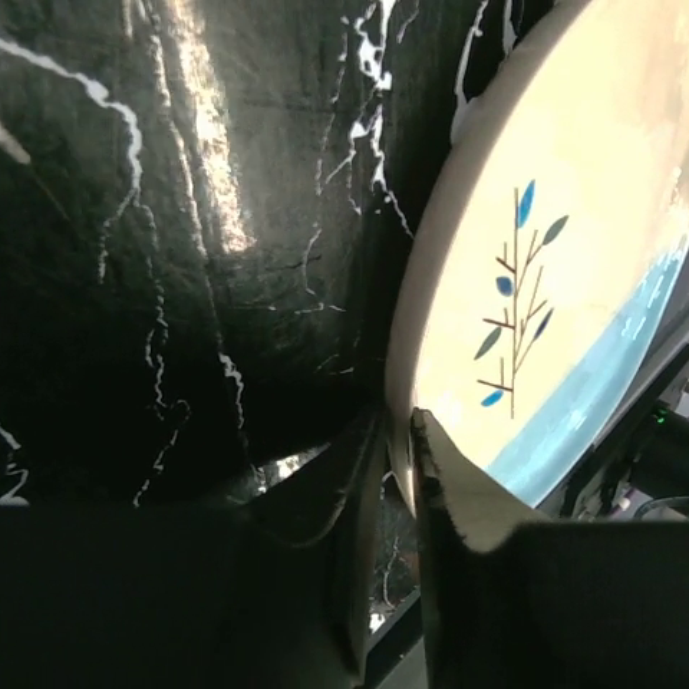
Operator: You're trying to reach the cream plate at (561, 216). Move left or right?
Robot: Looks like right.
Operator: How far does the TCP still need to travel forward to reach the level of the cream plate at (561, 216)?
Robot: 6.1 centimetres forward.
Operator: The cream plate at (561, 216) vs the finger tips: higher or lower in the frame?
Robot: In the frame, the cream plate at (561, 216) appears higher than the finger tips.
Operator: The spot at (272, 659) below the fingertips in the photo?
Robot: Yes.
